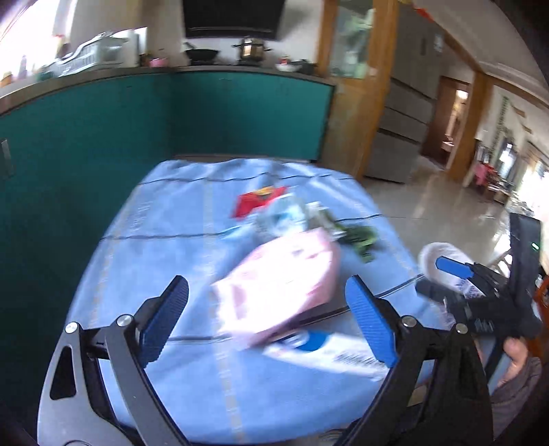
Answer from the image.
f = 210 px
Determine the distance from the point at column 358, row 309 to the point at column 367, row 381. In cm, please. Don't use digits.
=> fifteen centimetres
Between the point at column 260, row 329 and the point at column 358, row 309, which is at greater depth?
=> the point at column 260, row 329
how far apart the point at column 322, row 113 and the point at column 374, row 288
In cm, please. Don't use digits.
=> one hundred sixty-four centimetres
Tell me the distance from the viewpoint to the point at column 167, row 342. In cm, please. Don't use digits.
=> seventeen centimetres
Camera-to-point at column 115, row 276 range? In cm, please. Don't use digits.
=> twenty-two centimetres
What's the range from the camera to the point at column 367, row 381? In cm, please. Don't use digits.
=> fifteen centimetres
